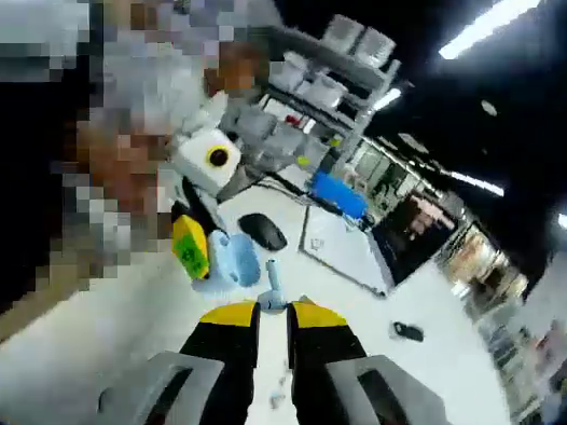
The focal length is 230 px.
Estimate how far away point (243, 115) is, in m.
2.08
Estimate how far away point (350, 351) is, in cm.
6.1
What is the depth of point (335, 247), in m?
0.54
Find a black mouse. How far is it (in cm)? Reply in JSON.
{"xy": [256, 223], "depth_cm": 41.6}
